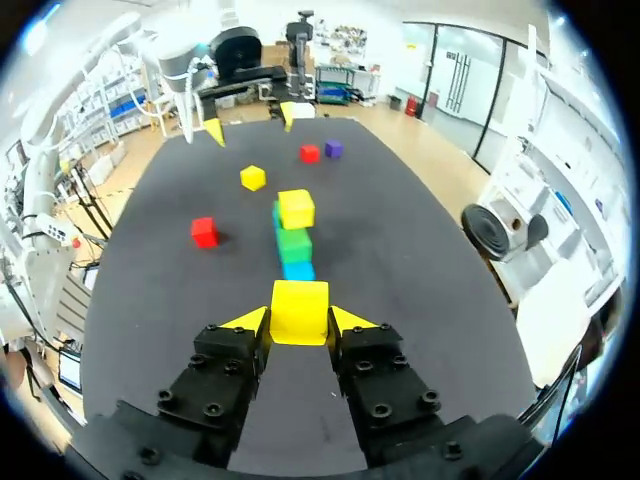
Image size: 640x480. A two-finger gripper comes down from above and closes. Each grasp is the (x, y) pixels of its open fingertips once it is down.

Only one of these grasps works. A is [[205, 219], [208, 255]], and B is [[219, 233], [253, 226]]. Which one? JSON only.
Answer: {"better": "A", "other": "finger_hits_object"}

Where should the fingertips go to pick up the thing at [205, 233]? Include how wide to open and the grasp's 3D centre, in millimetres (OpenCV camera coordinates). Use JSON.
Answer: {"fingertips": [[191, 239], [223, 232]], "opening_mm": 52, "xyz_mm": [-145, 6, 287]}

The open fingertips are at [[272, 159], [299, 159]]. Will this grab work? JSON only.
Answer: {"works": false, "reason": "misses"}

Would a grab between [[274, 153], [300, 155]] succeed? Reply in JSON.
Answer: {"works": false, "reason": "finger_hits_object"}

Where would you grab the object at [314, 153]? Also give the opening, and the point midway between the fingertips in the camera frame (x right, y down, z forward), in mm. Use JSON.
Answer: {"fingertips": [[295, 156], [322, 157]], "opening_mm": 60, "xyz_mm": [7, -167, 449]}

